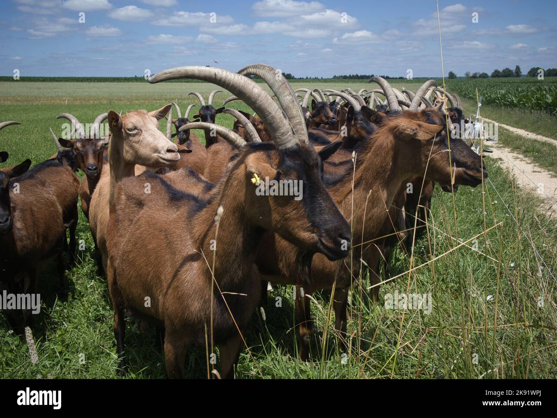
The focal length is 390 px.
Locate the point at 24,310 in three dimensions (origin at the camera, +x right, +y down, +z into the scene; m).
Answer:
(-2.70, 1.08, 4.18)

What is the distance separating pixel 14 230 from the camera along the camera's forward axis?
439 cm

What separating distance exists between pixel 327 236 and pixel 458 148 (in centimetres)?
288

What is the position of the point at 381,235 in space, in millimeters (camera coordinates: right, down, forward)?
(1090, 276, 4182)

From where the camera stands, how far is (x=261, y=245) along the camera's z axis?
383cm

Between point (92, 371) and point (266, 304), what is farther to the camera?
point (266, 304)

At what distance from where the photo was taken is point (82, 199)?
257 inches

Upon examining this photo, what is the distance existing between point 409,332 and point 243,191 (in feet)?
6.20

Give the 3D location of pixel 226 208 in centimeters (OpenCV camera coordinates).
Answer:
(-34, 0, 252)

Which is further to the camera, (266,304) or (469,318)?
(266,304)

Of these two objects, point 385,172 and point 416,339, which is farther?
point 385,172

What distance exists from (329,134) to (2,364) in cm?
660

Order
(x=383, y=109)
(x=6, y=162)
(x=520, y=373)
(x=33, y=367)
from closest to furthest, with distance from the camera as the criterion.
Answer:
(x=520, y=373), (x=33, y=367), (x=383, y=109), (x=6, y=162)

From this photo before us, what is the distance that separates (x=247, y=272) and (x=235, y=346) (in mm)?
611

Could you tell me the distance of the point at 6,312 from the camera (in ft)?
13.9

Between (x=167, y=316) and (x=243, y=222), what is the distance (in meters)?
0.87

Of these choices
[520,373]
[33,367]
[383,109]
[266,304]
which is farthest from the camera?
[383,109]

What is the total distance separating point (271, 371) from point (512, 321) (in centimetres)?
198

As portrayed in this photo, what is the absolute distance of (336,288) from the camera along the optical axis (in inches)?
148

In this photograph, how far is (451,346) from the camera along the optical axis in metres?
2.77

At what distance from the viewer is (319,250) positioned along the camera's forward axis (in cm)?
237

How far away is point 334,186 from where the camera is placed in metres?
3.89

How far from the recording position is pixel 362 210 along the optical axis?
12.4 ft
